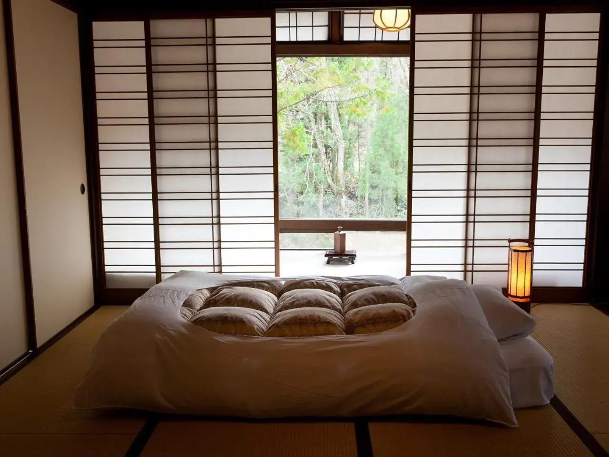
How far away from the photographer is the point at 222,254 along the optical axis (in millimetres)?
4781

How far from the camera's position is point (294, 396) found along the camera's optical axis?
2.45m

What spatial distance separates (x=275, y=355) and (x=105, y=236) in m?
2.84

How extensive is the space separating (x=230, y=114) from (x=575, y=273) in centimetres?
336

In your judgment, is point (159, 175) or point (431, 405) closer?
point (431, 405)

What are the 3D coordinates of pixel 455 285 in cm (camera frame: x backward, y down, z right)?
(-297, 32, 84)

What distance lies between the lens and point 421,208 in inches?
186

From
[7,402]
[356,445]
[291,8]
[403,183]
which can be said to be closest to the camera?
[356,445]

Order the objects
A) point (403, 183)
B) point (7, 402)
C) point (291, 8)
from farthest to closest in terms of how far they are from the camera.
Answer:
point (403, 183) > point (291, 8) > point (7, 402)

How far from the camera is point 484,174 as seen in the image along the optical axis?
465cm

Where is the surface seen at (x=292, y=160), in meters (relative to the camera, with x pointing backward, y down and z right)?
(-9.24, -1.18, -0.20)

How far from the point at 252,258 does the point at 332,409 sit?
247 centimetres

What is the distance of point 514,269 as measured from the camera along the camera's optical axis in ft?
13.7

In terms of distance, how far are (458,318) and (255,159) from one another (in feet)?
8.58

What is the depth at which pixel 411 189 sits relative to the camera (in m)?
4.66

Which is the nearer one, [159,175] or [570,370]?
[570,370]

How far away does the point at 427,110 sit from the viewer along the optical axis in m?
4.63

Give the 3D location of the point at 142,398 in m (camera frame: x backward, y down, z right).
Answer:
(-2.50, 0.80, -0.76)

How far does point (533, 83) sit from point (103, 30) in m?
3.70

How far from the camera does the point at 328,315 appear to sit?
2758 millimetres

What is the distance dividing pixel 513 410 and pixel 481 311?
1.62 feet

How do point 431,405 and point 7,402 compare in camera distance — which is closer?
point 431,405

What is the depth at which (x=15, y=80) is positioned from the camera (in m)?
3.40
